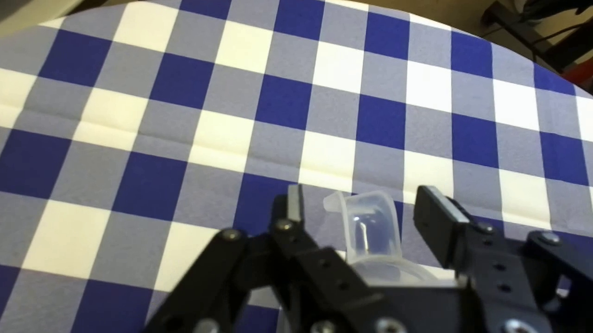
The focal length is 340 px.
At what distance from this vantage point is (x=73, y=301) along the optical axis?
21.1 centimetres

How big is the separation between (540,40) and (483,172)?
130.2 centimetres

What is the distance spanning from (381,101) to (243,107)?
115 mm

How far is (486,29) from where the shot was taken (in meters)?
1.365

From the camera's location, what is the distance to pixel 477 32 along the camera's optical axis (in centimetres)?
135.3

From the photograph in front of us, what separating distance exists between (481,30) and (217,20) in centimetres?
140.4

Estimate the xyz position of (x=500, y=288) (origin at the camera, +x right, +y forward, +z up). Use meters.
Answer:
(0.052, 0.087, -0.031)

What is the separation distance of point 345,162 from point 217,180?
0.321 feet

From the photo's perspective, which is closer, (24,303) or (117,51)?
(24,303)

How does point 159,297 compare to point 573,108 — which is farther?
point 573,108

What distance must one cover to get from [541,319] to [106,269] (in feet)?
0.756

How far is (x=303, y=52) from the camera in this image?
0.292m

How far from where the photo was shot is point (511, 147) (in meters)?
0.287

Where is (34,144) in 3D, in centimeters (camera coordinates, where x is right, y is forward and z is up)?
(-18.5, 24.0, 1.6)

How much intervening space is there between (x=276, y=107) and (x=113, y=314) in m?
0.181

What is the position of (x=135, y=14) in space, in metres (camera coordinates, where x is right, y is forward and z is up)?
(-0.134, 0.284, 0.128)

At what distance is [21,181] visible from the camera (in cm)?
23.1

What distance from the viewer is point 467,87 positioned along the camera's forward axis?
0.989 ft

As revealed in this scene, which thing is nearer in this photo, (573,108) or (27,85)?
(27,85)

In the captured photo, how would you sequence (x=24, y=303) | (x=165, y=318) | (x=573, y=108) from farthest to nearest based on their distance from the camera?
(x=573, y=108) → (x=24, y=303) → (x=165, y=318)

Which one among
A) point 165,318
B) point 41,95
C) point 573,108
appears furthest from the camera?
point 573,108

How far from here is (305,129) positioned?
269 mm

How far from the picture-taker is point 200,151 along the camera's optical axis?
25.2cm
